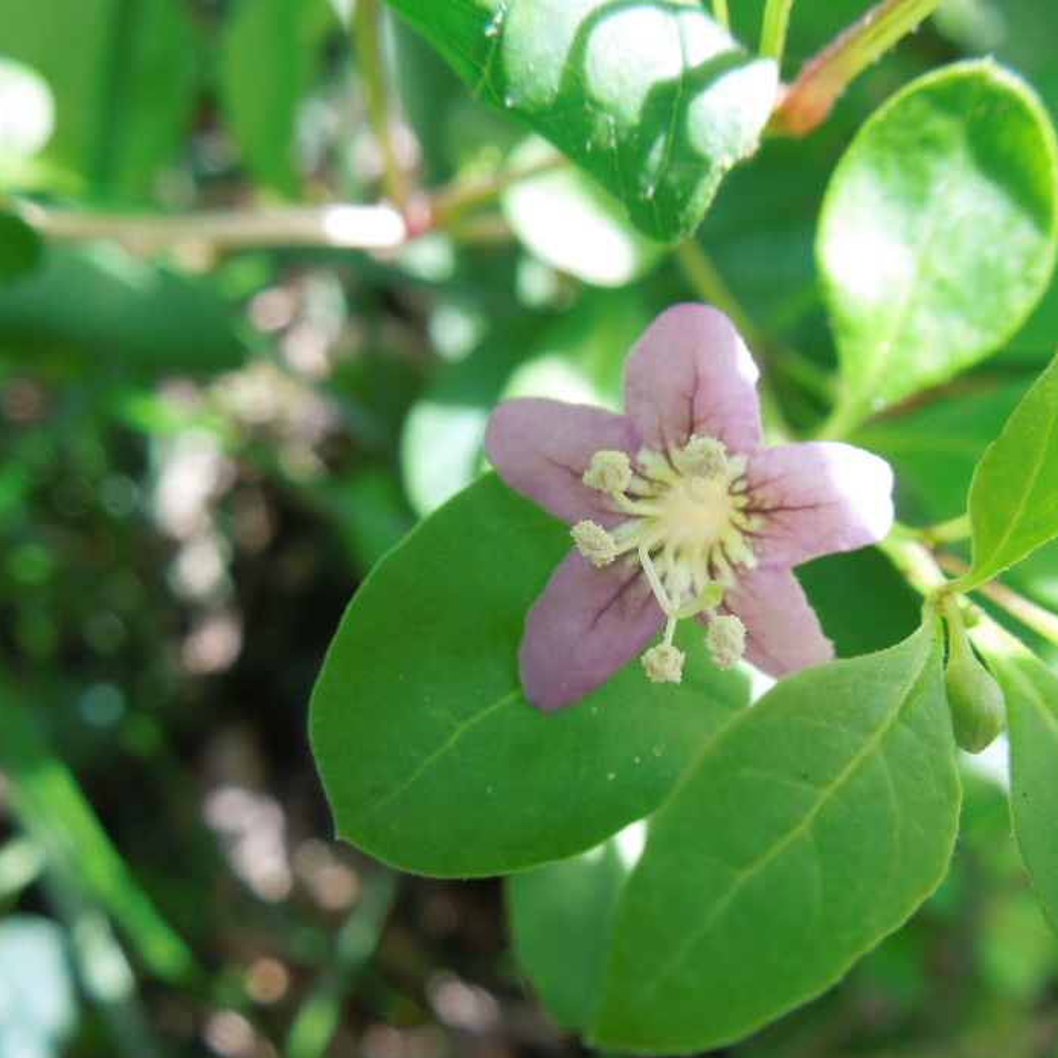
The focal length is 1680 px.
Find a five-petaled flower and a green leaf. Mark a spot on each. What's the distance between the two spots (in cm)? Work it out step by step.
Five-petaled flower: at (680, 514), depth: about 6.5 cm
Green leaf: at (471, 714), depth: about 5.8 cm
Gap in the image plane: about 1.0 cm
Depth gap = 6.5 - 5.8 = 0.7 cm
Total distance = sqrt(gap in the image plane^2 + depth gap^2) = sqrt(1.0^2 + 0.7^2) = 1.2 cm
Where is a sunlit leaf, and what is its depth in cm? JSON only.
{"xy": [785, 852], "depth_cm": 5.3}
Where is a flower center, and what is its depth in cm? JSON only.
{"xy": [676, 538], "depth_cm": 6.5}
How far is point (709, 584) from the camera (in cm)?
6.2
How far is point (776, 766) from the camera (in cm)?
5.3
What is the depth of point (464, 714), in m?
0.058
